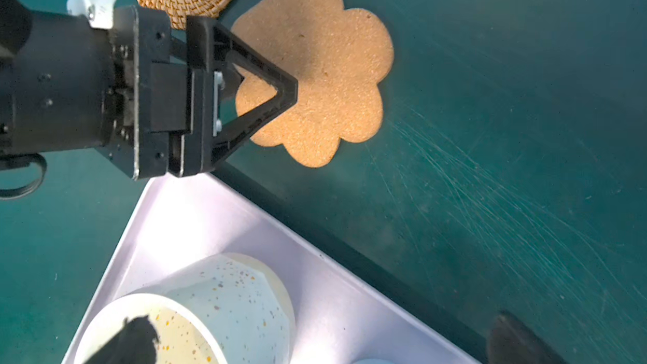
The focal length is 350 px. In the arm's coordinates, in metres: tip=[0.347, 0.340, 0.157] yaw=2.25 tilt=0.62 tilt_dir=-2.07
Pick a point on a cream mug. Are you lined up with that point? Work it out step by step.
Cream mug: at (224, 321)
Going straight down, the gripper lands at: (367, 239)
Offset right in the picture ≈ -0.058 m
Offset up in the picture ≈ -0.024 m
Picture right, in the arm's axes = (cos(yaw), sin(yaw)) = (cos(2.25), sin(2.25)) = (-0.628, 0.778)
Picture up, in the arm's axes = (-sin(yaw), cos(yaw)) = (-0.778, -0.628)
Move = offset right * picture right + offset up * picture up = -0.058 * (-0.628, 0.778) + (-0.024) * (-0.778, -0.628) = (0.055, -0.030) m
Goal = tip + move = (0.347, 0.340) + (0.055, -0.030) = (0.402, 0.310) m
Distance to move = sqrt(0.055^2 + (-0.030)^2) = 0.063 m
Lined up (within 0.02 m)? 0.063 >= 0.02, so no
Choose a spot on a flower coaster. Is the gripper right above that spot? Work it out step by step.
Flower coaster: at (325, 63)
Going straight down, the gripper lands at: (367, 239)
Offset right in the picture ≈ -0.026 m
Offset up in the picture ≈ 0.111 m
Picture right, in the arm's axes = (cos(yaw), sin(yaw)) = (cos(2.25), sin(2.25)) = (-0.628, 0.778)
Picture up, in the arm's axes = (-sin(yaw), cos(yaw)) = (-0.778, -0.628)
Move = offset right * picture right + offset up * picture up = -0.026 * (-0.628, 0.778) + 0.111 * (-0.778, -0.628) = (-0.070, -0.090) m
Goal = tip + move = (0.347, 0.340) + (-0.070, -0.090) = (0.277, 0.250) m
Distance to move = sqrt((-0.070)^2 + (-0.090)^2) = 0.114 m
Lined up (within 0.02 m)? 0.114 >= 0.02, so no
